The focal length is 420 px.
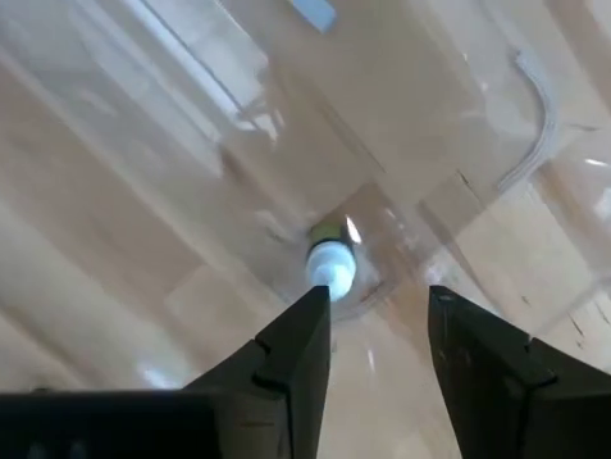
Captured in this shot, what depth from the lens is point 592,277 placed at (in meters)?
0.185

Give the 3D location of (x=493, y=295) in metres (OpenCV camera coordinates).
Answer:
(0.090, 0.031, 0.190)

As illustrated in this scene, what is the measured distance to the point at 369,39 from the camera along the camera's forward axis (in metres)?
0.161

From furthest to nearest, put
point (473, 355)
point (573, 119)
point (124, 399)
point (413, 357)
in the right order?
point (413, 357)
point (573, 119)
point (473, 355)
point (124, 399)

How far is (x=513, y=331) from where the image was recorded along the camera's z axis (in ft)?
0.243

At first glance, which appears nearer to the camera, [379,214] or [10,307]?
[379,214]

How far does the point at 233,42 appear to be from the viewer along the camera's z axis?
6.46 inches

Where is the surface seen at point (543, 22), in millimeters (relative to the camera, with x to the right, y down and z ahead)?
(94, -82, 155)

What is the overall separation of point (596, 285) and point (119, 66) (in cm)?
23.0

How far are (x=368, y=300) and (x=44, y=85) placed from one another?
16.1 centimetres

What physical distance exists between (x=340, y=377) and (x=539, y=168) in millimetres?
136

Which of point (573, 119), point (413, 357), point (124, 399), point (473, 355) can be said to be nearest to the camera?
point (124, 399)

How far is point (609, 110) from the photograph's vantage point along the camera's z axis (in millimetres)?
163

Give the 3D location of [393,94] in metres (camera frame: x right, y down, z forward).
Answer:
(0.036, -0.055, 0.167)

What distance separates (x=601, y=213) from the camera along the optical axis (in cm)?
17.6

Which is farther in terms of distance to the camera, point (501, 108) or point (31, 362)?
point (31, 362)

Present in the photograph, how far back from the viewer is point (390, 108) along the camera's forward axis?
0.168 m

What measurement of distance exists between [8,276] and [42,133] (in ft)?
0.223

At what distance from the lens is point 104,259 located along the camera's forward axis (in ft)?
0.634

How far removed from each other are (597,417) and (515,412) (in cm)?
1.9

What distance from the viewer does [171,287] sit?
0.196 meters

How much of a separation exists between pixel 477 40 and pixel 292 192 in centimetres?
9.7

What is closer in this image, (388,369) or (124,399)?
(124,399)
